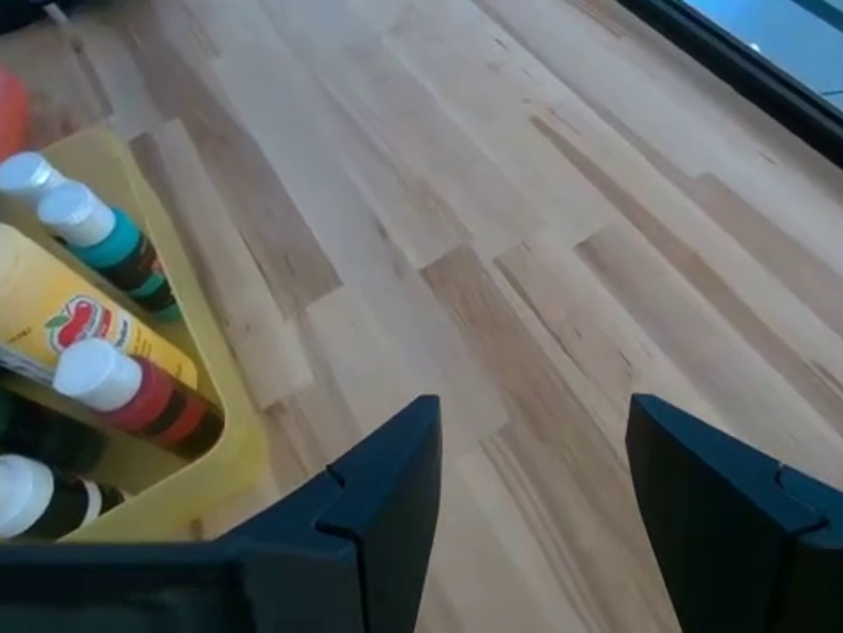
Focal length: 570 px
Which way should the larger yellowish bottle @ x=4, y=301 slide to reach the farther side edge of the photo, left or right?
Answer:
Right.
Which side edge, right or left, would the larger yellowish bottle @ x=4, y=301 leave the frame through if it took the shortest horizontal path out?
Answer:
Left.
